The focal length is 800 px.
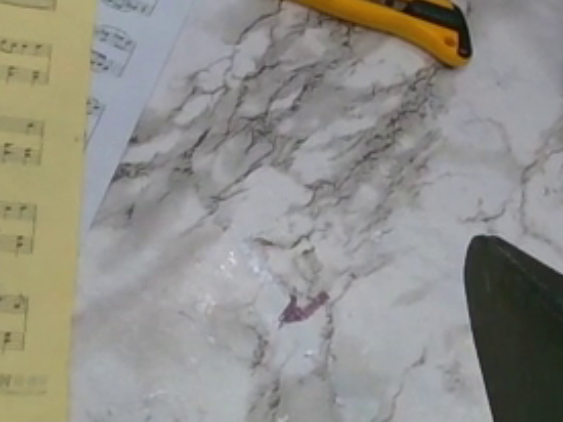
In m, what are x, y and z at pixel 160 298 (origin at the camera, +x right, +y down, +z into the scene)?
(-0.053, 0.037, 0.352)

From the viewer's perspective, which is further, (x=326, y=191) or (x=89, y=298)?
(x=326, y=191)

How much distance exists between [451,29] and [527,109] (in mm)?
66

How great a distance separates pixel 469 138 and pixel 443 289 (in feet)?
0.301

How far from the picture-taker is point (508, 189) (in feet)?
1.424

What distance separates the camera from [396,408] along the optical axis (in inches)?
14.46

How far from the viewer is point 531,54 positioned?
0.479 metres

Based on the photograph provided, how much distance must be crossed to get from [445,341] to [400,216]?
0.064 m

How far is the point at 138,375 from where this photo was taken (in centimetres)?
33.6

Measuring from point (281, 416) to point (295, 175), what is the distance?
4.54 inches

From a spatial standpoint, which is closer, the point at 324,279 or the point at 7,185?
the point at 7,185

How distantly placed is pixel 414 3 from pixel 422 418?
219mm

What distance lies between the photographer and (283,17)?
0.431 meters

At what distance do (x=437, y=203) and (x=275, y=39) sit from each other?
0.396ft

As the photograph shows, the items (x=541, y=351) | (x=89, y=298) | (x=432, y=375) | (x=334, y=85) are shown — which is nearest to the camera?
(x=541, y=351)

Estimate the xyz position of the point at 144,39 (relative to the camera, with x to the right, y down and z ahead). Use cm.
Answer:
(-6.9, -8.6, 39.8)

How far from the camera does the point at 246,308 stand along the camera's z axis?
0.363m

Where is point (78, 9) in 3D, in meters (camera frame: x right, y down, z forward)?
(-0.101, -0.100, 0.391)

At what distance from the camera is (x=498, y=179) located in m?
0.435

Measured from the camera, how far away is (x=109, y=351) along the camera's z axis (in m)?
0.336

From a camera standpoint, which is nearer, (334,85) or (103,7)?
(103,7)

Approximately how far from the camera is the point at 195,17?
1.354ft

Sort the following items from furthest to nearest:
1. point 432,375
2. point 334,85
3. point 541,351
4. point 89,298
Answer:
point 334,85, point 432,375, point 89,298, point 541,351
